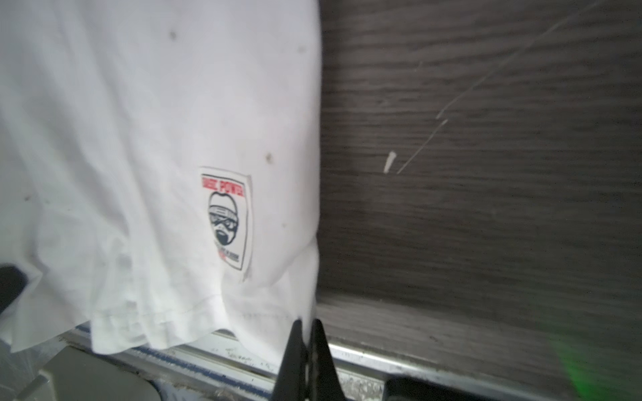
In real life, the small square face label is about 5 cm long.
